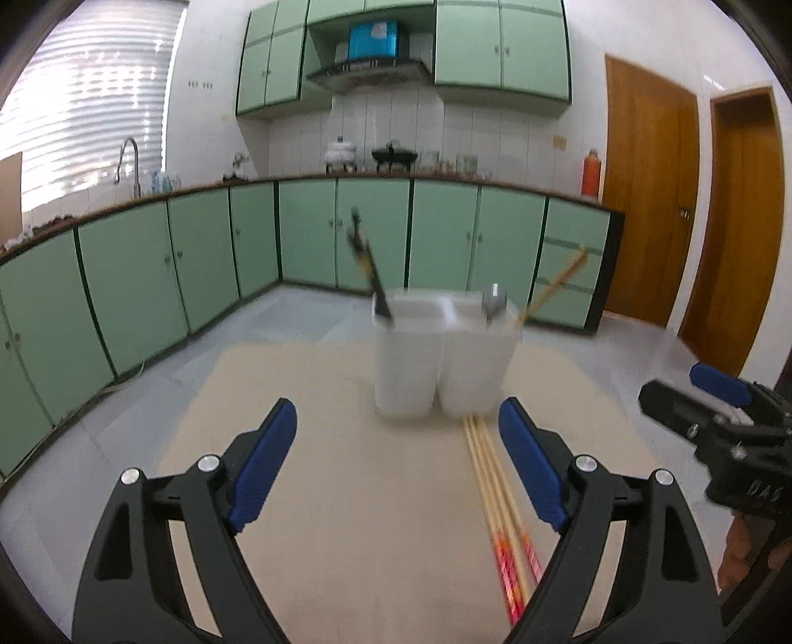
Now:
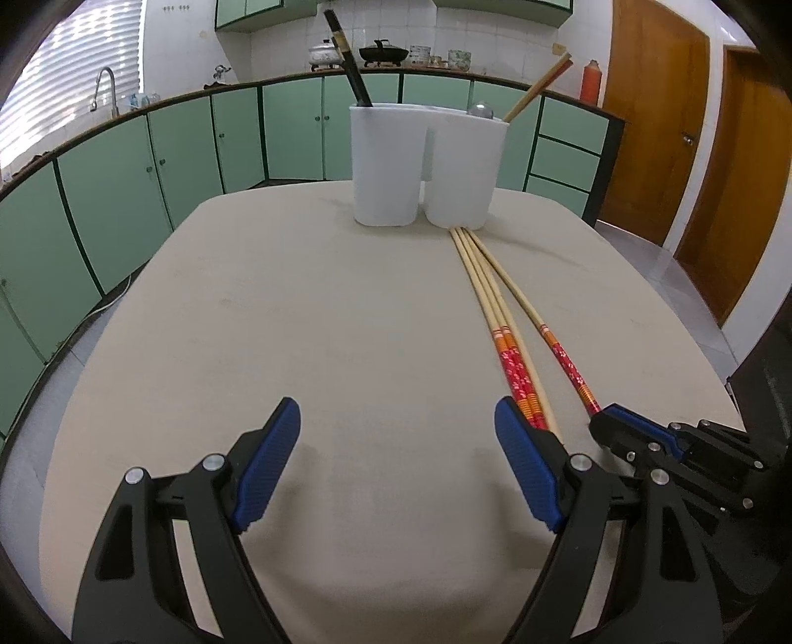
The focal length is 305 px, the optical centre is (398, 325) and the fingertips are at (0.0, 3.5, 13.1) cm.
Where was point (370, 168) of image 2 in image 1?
[389, 377]
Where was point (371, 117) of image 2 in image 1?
[393, 336]
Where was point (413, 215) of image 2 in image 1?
[428, 406]
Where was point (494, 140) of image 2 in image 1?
[503, 347]
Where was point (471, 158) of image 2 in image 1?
[482, 365]
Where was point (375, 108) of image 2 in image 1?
[396, 330]
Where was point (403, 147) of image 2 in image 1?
[420, 361]
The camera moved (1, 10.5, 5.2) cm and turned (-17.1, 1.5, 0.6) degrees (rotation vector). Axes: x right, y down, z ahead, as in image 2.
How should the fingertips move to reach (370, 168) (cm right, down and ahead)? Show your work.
Same point in image 1: (389, 377)
Lens distortion: too large to triangulate
Depth: about 25.3 cm
Right of the camera: about -2.6 cm
Down from the camera: about -14.3 cm
Offset = (right, down, depth) - fingertips = (-2.6, -14.3, 25.3) - (0.0, 3.5, 13.1) = (-2.6, -17.8, 12.2) cm
Between the fingers? no
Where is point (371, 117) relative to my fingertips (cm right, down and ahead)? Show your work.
Same point in image 1: (393, 336)
Lens distortion: too large to triangulate
Depth: about 21.4 cm
Right of the camera: about -2.2 cm
Down from the camera: about -17.6 cm
Offset = (right, down, depth) - fingertips = (-2.2, -17.6, 21.4) - (0.0, 3.5, 13.1) = (-2.2, -21.1, 8.3) cm
Between the fingers? no
